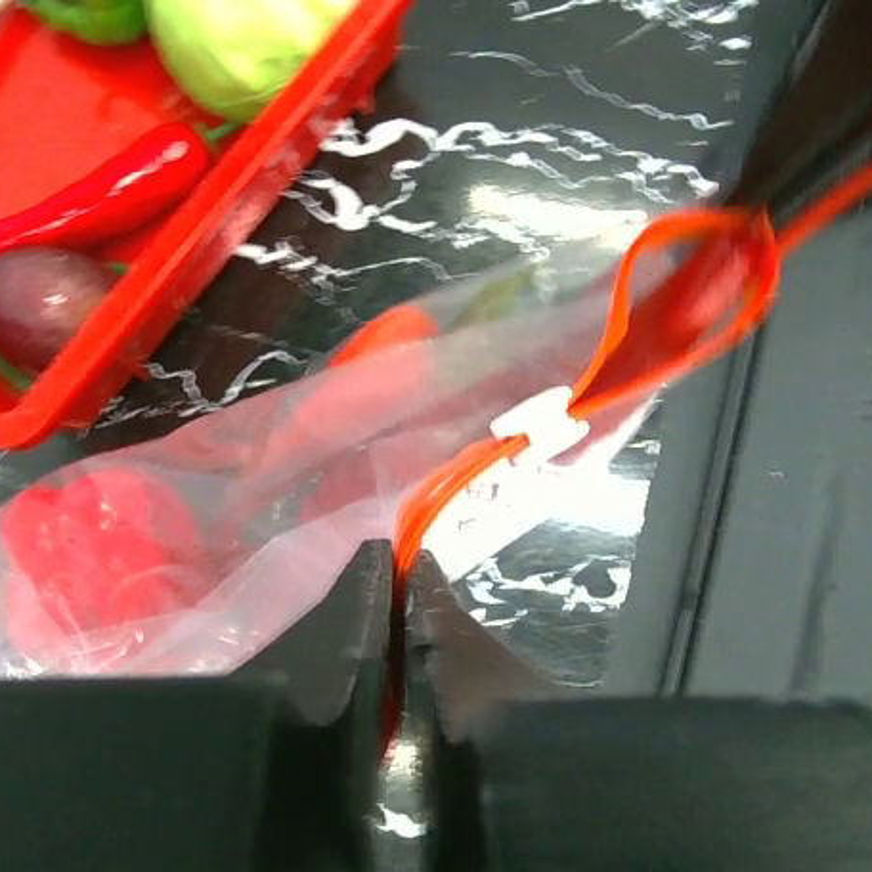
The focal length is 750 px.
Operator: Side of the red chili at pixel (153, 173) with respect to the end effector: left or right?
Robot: left
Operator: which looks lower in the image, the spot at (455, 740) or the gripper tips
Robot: the spot at (455, 740)
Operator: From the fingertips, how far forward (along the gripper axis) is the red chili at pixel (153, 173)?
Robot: about 9.7 inches
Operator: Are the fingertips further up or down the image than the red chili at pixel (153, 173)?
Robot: down
